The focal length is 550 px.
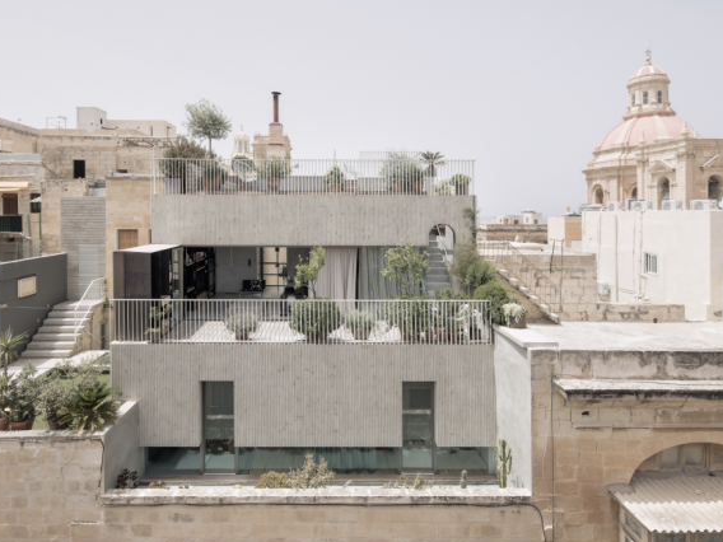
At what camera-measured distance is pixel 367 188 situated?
1463 centimetres

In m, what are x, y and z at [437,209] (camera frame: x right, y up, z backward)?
(1.92, 1.57, -14.18)

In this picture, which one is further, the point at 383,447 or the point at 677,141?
the point at 677,141

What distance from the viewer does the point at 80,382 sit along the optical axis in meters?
9.99

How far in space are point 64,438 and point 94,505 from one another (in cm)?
136

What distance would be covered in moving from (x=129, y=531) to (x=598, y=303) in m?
12.9

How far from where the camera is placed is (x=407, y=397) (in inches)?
486

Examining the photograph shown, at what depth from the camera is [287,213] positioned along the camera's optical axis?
13955mm

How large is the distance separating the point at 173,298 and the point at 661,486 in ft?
37.1

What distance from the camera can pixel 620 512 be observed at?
10.2 meters

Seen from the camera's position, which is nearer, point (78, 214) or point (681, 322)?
point (681, 322)

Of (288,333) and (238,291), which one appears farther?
(238,291)

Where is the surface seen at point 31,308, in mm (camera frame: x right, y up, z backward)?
(-9874, -1121, -15976)

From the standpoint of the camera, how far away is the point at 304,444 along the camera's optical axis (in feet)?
38.6

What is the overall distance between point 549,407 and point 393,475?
384 centimetres

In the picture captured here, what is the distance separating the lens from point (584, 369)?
10249 millimetres

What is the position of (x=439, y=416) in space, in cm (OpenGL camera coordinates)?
(168, -314, -1191)

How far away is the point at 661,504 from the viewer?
9.56 m

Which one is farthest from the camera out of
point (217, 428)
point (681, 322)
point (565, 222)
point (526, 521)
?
point (565, 222)

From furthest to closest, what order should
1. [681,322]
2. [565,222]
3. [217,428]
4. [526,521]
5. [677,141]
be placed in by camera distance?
[677,141]
[565,222]
[681,322]
[217,428]
[526,521]

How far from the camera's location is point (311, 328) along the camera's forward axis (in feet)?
39.0

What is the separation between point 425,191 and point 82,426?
9756 mm

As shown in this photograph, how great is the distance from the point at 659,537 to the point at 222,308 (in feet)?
35.3
